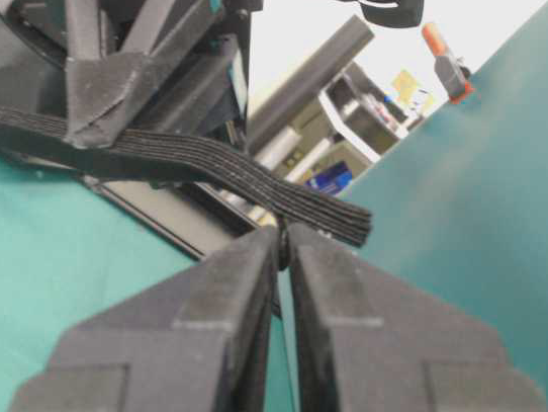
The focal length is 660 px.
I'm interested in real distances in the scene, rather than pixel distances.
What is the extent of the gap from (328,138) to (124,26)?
6.893 ft

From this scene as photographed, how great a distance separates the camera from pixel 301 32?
226.4 cm

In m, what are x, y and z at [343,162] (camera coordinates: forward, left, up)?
(2.381, -0.250, 0.157)

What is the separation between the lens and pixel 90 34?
6.72 inches

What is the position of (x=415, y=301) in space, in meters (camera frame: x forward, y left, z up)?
(0.089, -0.019, -0.013)

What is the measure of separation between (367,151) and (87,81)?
6.910 feet

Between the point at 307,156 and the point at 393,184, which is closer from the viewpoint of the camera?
the point at 393,184

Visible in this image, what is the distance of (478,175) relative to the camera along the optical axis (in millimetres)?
683

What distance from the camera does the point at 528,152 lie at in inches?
25.47

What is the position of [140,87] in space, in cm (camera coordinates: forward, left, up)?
(15.7, 3.2, 2.8)

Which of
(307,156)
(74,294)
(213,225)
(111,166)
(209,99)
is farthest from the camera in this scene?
(307,156)

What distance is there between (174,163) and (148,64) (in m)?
0.028

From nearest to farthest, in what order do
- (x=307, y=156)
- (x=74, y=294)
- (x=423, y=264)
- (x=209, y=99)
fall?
(x=209, y=99), (x=74, y=294), (x=423, y=264), (x=307, y=156)

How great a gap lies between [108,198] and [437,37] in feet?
1.596

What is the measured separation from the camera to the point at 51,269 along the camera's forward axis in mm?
529

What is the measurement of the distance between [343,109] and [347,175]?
245mm

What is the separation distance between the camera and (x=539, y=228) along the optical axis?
579mm

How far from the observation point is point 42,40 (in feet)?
1.865

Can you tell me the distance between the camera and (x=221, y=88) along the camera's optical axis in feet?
0.663

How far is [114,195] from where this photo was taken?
68.5cm

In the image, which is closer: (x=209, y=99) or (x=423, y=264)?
(x=209, y=99)

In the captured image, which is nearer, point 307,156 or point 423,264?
point 423,264

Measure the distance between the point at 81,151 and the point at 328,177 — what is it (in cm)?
227.9
